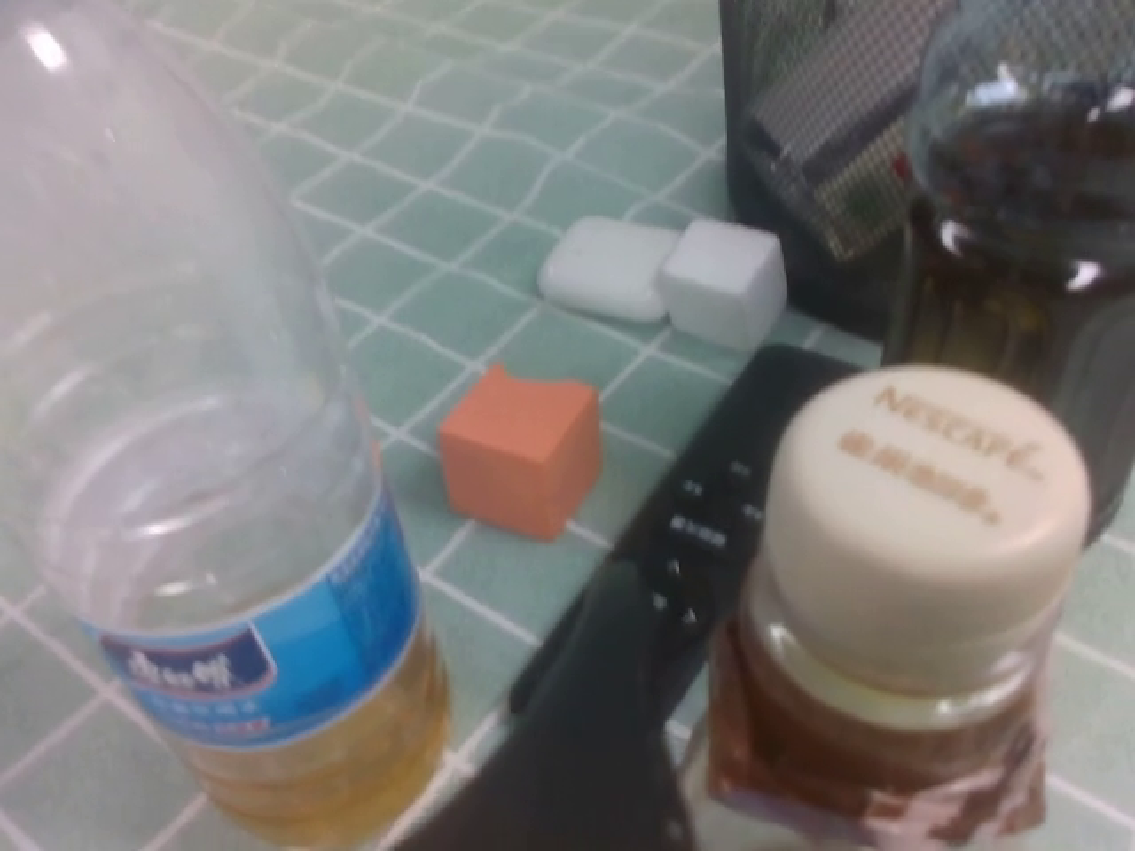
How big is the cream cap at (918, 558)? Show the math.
Real size: about 3.7 cm
Endpoints: (894, 689), (954, 370)
Size in pixels = sqrt((954 - 894)^2 + (689 - 370)^2) = 325 px
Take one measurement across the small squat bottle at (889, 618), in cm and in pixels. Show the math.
Real size: about 3.5 cm
Endpoints: (743, 596), (1048, 643)
Size in pixels = sqrt((1048 - 743)^2 + (643 - 596)^2) = 309 px
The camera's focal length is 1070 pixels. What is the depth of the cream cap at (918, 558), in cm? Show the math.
Depth = focal length * real size / size in pixels = 1070 * 3.7 / 325 = 12.2 cm
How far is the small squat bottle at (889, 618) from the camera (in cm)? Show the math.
Depth = focal length * real size / size in pixels = 1070 * 3.5 / 309 = 12.1 cm
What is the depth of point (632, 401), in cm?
36.4
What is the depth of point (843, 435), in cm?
12.1
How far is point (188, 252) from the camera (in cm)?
15.8
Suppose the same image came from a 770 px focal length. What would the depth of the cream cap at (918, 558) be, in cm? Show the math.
Depth = focal length * real size / size in pixels = 770 * 3.7 / 325 = 8.8 cm
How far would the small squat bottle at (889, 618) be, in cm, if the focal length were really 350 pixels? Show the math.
Depth = focal length * real size / size in pixels = 350 * 3.5 / 309 = 4.0 cm
